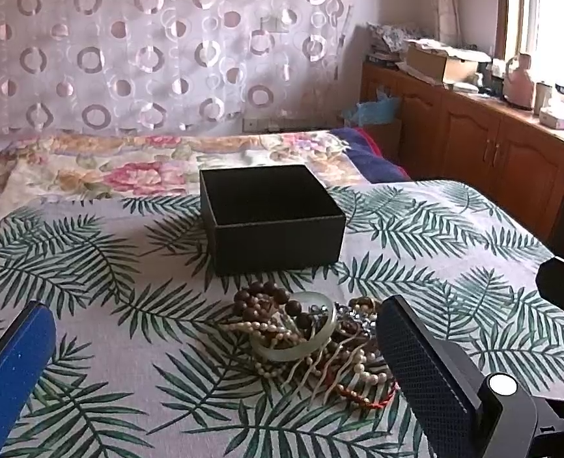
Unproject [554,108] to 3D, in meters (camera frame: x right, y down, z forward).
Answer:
(1.143, -0.442, 1.310)

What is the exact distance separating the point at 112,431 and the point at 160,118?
2108 millimetres

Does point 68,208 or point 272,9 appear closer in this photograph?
point 68,208

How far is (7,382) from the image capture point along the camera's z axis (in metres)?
0.073

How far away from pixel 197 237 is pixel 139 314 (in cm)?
13.0

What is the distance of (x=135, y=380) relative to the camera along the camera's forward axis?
26.4 centimetres

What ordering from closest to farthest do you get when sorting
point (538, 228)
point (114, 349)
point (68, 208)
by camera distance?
point (114, 349), point (68, 208), point (538, 228)

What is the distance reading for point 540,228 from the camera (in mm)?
1318

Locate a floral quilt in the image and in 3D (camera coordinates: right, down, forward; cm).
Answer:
[152, 164], at (-44.0, -22.0, 130.6)

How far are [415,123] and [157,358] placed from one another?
1.947 metres

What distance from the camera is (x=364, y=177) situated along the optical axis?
4.387 feet

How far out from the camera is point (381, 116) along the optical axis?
2.014 metres

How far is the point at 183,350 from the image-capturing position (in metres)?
0.295

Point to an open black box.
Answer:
[273,226]

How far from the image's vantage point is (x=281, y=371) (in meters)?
0.286

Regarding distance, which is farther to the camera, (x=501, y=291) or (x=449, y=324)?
(x=501, y=291)

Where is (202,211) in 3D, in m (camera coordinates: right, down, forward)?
(-0.086, -0.019, 0.433)

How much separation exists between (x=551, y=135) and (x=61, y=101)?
2.327 meters

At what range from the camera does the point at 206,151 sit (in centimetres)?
142.7
